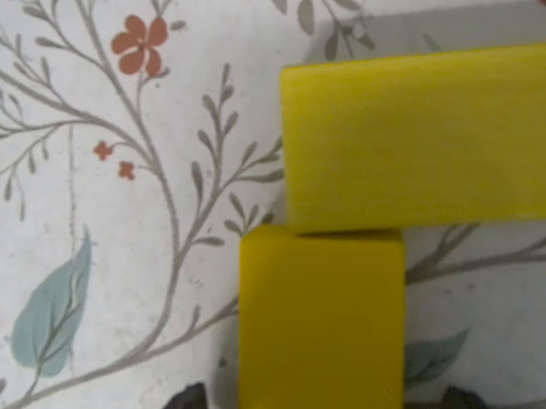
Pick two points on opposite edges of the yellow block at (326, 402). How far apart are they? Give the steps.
Real size ~ 3.0 cm
Opposite edges: (238, 402), (403, 402)
Size in the image = 403 - 238 = 165 px
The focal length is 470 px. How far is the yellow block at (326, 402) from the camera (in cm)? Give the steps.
Depth = focal length * real size / size in the image = 470 * 3.0 / 165 = 8.5 cm
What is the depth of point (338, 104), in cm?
8.5
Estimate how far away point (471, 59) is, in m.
0.083
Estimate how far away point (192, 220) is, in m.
0.103
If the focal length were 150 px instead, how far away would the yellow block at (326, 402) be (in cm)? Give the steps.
Depth = focal length * real size / size in the image = 150 * 3.0 / 165 = 2.7 cm
